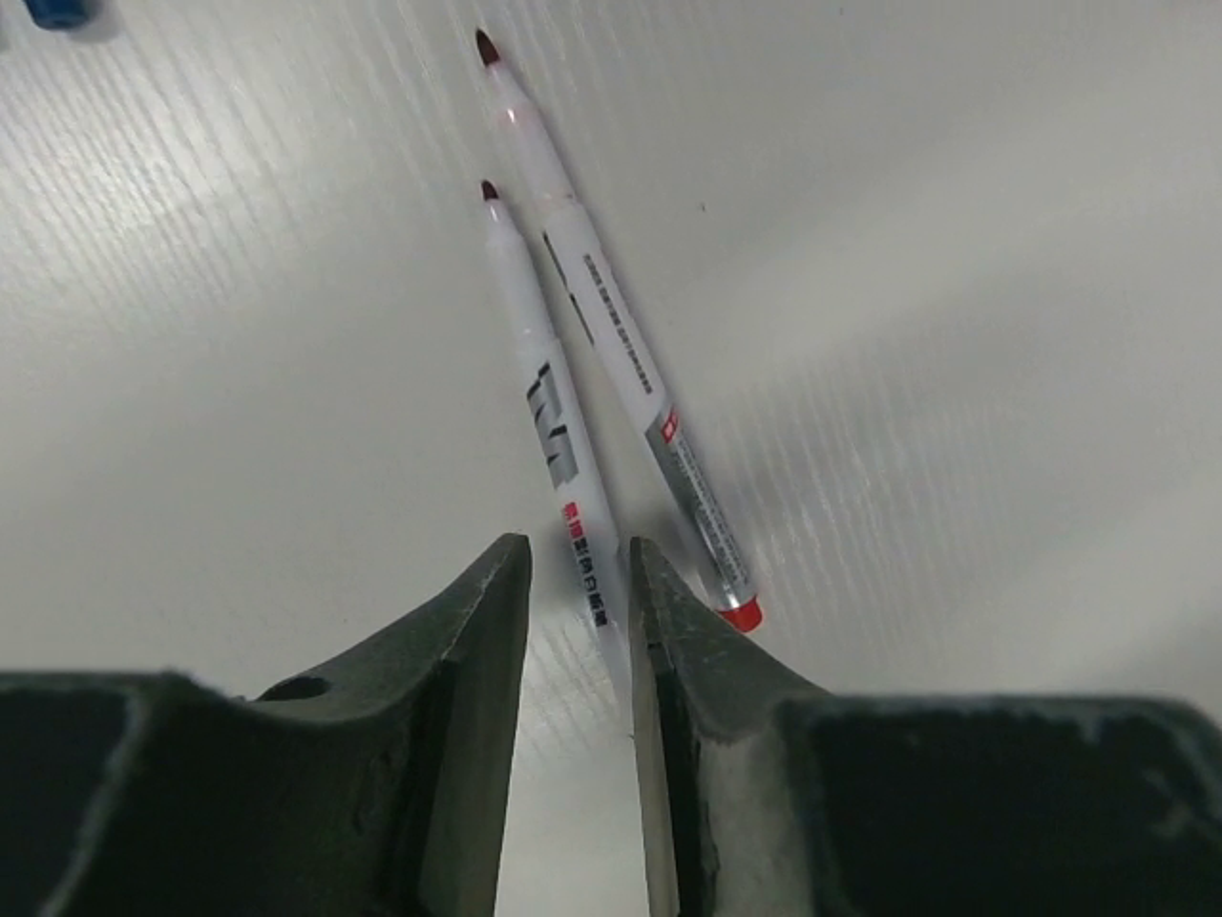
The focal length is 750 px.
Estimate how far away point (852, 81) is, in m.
0.150
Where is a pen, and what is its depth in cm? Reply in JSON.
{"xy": [569, 237], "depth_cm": 14.8}
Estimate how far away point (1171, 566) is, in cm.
18.4
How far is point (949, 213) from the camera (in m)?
0.158
